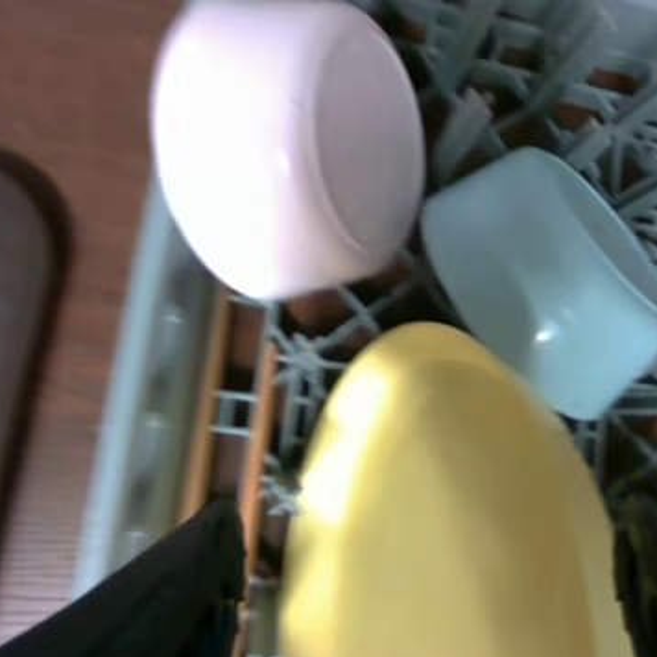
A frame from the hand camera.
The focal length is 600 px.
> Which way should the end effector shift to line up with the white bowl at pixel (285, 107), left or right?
Left, that's it.
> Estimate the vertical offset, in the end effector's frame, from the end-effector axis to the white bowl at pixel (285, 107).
It's 6 centimeters up.
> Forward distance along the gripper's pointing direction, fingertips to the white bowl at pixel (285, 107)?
The white bowl at pixel (285, 107): 13 centimeters.
